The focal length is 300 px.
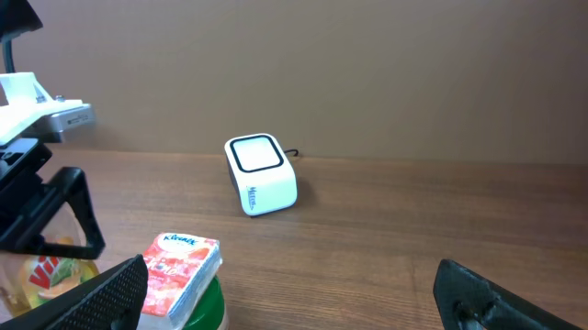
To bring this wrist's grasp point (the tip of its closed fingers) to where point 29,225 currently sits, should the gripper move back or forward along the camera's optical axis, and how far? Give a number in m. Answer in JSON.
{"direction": "forward", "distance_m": 0.083}

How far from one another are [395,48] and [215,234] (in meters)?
0.43

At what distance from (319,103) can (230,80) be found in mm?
185

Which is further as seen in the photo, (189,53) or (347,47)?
(189,53)

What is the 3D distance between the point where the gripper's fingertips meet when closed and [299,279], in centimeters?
25.9

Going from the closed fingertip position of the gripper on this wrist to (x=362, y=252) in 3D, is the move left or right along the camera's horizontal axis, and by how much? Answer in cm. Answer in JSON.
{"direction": "right", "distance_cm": 8.9}

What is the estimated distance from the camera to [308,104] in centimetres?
59.4

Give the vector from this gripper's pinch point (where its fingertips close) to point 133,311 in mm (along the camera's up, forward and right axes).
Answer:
(-9, -7, -46)

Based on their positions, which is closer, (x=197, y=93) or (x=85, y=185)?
(x=85, y=185)

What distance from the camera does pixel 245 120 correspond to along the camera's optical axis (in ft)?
2.08

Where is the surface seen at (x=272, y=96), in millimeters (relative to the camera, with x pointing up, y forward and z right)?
(136, 599, -37)

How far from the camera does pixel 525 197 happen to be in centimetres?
46.6

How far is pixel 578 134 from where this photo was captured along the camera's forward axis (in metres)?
0.53

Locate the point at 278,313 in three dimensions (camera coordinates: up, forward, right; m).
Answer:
(-0.149, 0.297, -0.012)

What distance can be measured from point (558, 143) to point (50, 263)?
2.493ft

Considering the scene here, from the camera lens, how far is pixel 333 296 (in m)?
0.31

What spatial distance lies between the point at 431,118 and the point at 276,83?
30.5 centimetres

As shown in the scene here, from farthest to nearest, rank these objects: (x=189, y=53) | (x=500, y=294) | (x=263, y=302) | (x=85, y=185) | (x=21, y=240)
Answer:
1. (x=189, y=53)
2. (x=263, y=302)
3. (x=85, y=185)
4. (x=21, y=240)
5. (x=500, y=294)

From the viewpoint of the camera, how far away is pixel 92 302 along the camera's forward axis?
69mm

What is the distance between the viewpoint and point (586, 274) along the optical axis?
0.33 meters

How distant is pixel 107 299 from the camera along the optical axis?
0.07 metres

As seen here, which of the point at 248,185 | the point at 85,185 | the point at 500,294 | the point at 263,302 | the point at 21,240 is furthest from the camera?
the point at 248,185

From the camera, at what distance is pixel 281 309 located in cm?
30.1

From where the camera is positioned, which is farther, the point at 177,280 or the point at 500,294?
the point at 177,280

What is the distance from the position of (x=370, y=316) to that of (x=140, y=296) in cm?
25.7

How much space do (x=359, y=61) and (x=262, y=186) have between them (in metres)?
0.29

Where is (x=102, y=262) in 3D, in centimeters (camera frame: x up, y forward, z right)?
(-12.4, 37.2, -23.8)
